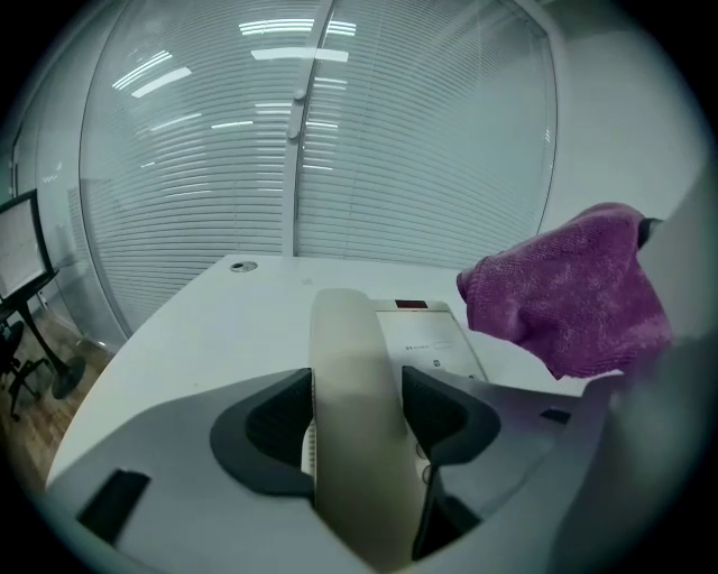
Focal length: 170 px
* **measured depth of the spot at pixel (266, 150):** 33.8 centimeters
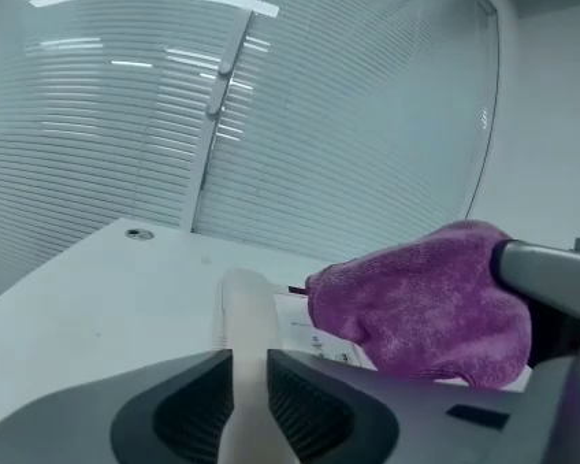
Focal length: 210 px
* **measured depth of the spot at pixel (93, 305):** 17.4 centimeters
